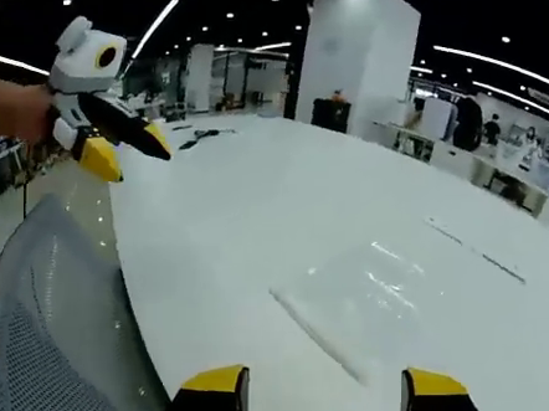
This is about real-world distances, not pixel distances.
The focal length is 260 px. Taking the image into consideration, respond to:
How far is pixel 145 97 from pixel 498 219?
593.9 cm

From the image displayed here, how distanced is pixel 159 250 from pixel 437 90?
6.313m

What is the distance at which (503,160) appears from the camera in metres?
1.776

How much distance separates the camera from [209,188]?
62.6 cm

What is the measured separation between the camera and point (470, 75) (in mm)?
4057

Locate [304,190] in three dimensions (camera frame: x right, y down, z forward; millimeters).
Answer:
(73, -36, 633)

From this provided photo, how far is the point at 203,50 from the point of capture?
548.5 cm

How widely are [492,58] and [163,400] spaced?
6.058 m

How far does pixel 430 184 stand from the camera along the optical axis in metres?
0.782

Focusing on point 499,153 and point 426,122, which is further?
point 426,122

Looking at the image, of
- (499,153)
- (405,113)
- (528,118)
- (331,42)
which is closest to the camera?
(499,153)

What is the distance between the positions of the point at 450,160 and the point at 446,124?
41.4cm

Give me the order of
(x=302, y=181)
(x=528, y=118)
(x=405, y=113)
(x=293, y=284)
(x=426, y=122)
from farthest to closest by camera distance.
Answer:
1. (x=528, y=118)
2. (x=405, y=113)
3. (x=426, y=122)
4. (x=302, y=181)
5. (x=293, y=284)

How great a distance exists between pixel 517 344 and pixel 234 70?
22.403ft

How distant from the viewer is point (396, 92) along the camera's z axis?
2.974 m

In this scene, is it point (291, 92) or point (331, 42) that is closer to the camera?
point (331, 42)

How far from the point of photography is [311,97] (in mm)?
3338

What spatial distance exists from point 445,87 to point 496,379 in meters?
6.313

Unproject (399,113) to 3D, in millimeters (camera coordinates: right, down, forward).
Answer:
(1380, -1118, 2668)

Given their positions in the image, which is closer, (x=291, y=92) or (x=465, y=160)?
(x=465, y=160)

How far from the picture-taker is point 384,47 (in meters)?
2.675

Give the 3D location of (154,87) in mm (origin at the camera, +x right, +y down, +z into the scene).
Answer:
(-2934, -2852, 5359)

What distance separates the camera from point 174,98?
222.61 inches
